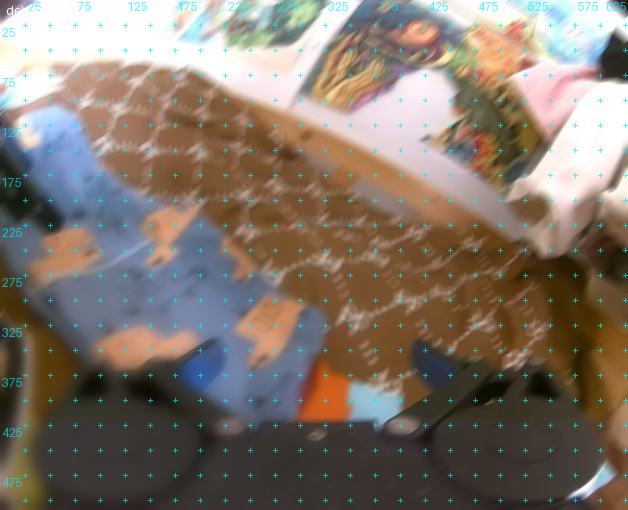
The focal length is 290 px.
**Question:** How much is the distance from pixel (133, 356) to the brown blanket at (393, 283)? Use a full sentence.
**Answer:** Pixel (133, 356) and the brown blanket at (393, 283) sit about 27.7 centimeters from each other.

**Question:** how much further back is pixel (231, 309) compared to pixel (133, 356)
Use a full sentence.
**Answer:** The additional distance from the camera to pixel (231, 309), beyond pixel (133, 356), is 9.9 centimeters.

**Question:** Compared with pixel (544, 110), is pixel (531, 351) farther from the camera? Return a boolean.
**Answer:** false

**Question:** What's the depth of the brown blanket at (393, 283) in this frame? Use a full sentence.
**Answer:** Seen from the camera, the brown blanket at (393, 283) lies at a depth of 33.3 centimeters.

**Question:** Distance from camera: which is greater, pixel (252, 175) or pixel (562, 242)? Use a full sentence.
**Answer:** Looking at pixel (252, 175) and pixel (562, 242), the one further back is pixel (252, 175).

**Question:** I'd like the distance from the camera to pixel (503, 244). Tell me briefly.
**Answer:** The depth at pixel (503, 244) is 42.1 centimeters.

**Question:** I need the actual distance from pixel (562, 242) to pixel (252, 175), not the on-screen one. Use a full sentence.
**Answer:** In the real scene, pixel (562, 242) and pixel (252, 175) are separated by 46.8 centimeters, point to point.

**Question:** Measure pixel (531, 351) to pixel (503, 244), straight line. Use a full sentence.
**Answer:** The direct distance between pixel (531, 351) and pixel (503, 244) works out to 23.1 centimeters.

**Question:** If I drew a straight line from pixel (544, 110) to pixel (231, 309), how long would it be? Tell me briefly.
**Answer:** distance from pixel (544, 110) to pixel (231, 309) is roughly 56.2 centimeters

